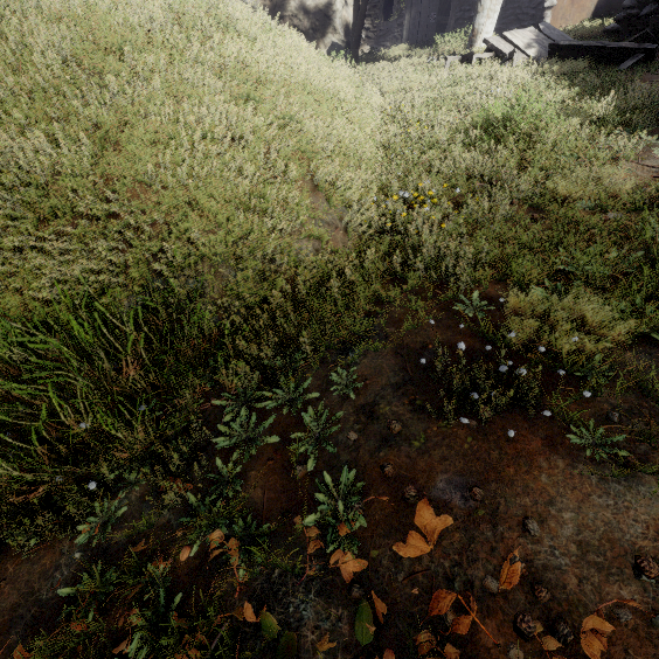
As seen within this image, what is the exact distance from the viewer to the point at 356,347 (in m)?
2.20

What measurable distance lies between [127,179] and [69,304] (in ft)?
3.18

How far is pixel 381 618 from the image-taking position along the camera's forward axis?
4.26 feet

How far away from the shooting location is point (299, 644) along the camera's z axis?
1.32 m

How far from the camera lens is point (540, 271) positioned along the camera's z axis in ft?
7.87

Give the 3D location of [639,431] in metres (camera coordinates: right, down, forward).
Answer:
(1.33, 0.44, 1.64)

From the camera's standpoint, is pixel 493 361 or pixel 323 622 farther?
pixel 493 361

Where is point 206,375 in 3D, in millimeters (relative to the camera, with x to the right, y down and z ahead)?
(-791, 293, 2373)

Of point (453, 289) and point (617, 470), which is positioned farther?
point (453, 289)

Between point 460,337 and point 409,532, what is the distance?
46.2 inches

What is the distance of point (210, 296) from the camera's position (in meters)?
2.65

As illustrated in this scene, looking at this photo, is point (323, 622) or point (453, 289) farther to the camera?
point (453, 289)

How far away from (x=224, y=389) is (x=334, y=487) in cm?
97

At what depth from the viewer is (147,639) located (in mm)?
1415

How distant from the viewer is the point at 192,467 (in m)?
1.93

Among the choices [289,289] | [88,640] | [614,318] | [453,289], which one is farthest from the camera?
[289,289]

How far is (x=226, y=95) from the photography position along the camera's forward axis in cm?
348

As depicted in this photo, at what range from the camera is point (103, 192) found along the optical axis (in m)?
2.63

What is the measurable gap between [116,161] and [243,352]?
5.68 ft

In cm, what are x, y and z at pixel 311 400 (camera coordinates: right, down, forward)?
(-10, 40, 211)

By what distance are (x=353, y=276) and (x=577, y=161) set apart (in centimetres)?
271

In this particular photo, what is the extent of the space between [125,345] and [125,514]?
95cm

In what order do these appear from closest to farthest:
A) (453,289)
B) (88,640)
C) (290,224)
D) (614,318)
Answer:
(88,640) → (614,318) → (453,289) → (290,224)
